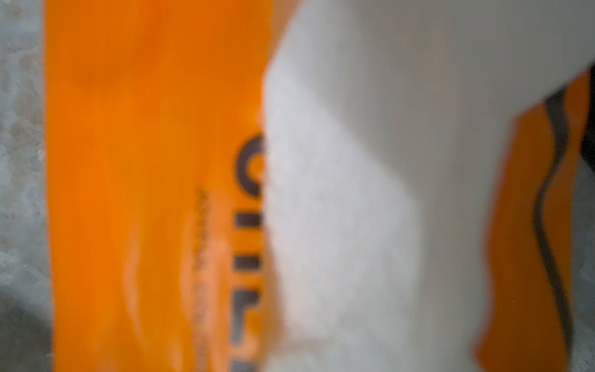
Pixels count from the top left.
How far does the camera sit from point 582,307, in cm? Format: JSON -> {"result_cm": 12.3}
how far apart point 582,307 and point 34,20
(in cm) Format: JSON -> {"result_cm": 22.0}
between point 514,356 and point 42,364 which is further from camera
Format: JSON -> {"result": "point 42,364"}
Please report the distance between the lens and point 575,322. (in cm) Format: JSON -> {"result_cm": 12.4}
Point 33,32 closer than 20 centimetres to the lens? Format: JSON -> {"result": true}
